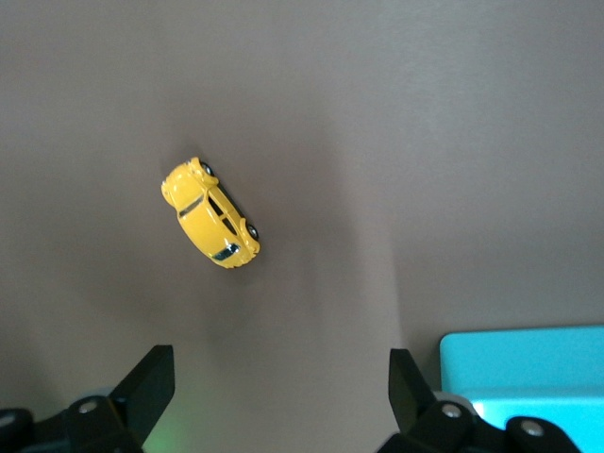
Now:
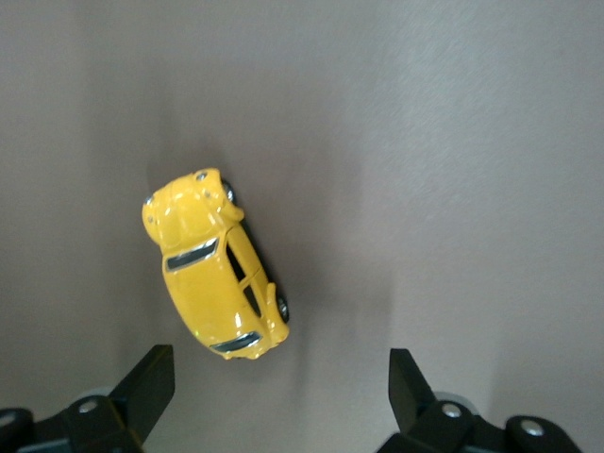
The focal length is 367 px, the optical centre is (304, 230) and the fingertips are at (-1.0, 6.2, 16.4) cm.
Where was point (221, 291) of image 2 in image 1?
[209, 222]
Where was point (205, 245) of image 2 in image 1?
[196, 199]
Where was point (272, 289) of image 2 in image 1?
[243, 221]
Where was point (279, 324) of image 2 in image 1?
[251, 240]
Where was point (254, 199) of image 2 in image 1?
[226, 172]
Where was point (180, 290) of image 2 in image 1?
[188, 227]
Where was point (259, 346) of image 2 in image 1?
[241, 254]
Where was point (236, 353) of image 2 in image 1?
[227, 261]
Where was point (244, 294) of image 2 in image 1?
[223, 222]
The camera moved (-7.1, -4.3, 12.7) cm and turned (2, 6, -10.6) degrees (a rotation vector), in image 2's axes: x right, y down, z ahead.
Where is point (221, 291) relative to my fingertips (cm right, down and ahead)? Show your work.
Same point in image 1: (209, 222)
Lens distortion: small
With the camera's turn undone = (209, 222) rotated by (-2, -6, 10.6) degrees = (169, 213)
Shift in y = 213 - 291 = -78 px
Pixels from centre = 213 - 230 = -17 px
Depth = (focal length * move down - pixels from centre * move ahead) / shift = (367 * (-4.3) - (-17) * 12.7) / (-78) = (-1578.1 - (-215.9)) / (-78) = -1362.2 / (-78) = 17.5 cm
Right of the camera = (x - centre x) * depth / focal length = (221 - 304) * 17.5 / 367 = -4.0 cm
Down from the camera = (y - centre y) * depth / focal length = (291 - 230) * 17.5 / 367 = 2.9 cm
Offset = (right, down, depth) - fingertips = (-4.0, 2.9, 17.5) - (-1.0, 6.2, 16.4) = (-3.0, -3.3, 1.1) cm
Would closing now pinch that exact spot? no
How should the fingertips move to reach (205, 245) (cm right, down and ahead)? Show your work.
Same point in image 1: (196, 199)
Lens distortion: small
With the camera's turn undone = (196, 199) rotated by (-2, -6, 10.6) degrees = (160, 187)
Shift in y = 187 - 245 = -58 px
Pixels from centre = 187 - 230 = -43 px
Depth = (focal length * move down - pixels from centre * move ahead) / shift = (367 * (-4.3) - (-43) * 12.7) / (-58) = (-1578.1 - (-546.1)) / (-58) = -1032 / (-58) = 17.8 cm
Right of the camera = (x - centre x) * depth / focal length = (205 - 304) * 17.8 / 367 = -4.8 cm
Down from the camera = (y - centre y) * depth / focal length = (245 - 230) * 17.8 / 367 = 0.7 cm
Offset = (right, down, depth) - fingertips = (-4.8, 0.7, 17.8) - (-1.0, 6.2, 16.4) = (-3.8, -5.5, 1.4) cm
Would closing now pinch that exact spot? no
